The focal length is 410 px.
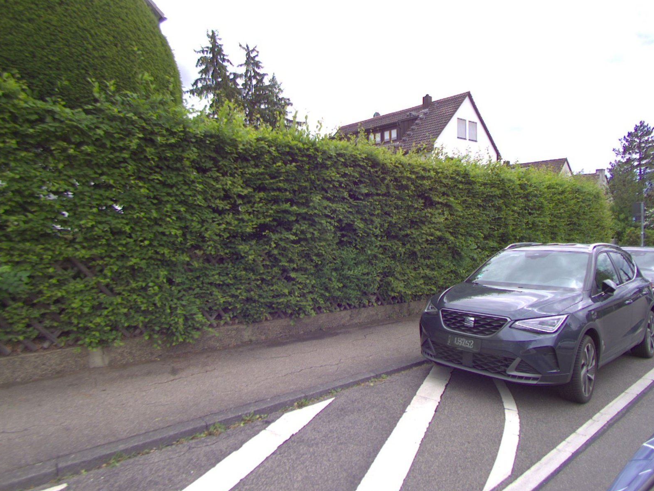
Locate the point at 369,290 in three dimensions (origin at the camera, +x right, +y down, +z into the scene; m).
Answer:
(0.74, 0.75, 7.13)

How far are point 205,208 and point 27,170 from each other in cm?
181

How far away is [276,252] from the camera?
5843 millimetres

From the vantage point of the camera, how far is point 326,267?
625cm

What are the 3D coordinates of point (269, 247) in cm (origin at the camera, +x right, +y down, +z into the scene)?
(-81, 3, 580)

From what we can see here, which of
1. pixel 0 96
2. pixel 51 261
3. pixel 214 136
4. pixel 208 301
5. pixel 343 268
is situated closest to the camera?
pixel 0 96

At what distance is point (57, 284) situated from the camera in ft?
13.6

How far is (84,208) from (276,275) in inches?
101

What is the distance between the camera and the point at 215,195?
5.27 m

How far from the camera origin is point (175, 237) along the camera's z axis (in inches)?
190

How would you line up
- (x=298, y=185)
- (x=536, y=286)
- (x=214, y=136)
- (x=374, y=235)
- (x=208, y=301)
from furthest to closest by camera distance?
1. (x=374, y=235)
2. (x=298, y=185)
3. (x=208, y=301)
4. (x=214, y=136)
5. (x=536, y=286)

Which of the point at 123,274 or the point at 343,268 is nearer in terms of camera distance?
the point at 123,274

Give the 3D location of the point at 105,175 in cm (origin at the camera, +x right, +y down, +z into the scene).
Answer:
(-227, -69, 420)

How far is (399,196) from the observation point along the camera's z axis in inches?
285

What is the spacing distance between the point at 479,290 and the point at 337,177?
266cm

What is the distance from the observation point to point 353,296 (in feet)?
22.5

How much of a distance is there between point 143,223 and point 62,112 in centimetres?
129

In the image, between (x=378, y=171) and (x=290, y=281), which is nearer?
(x=290, y=281)

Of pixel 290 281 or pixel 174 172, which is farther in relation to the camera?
pixel 290 281

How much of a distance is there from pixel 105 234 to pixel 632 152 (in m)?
85.3

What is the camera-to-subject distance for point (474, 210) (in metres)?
8.76

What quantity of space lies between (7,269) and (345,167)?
4272 mm

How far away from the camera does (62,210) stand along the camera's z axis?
13.3 feet
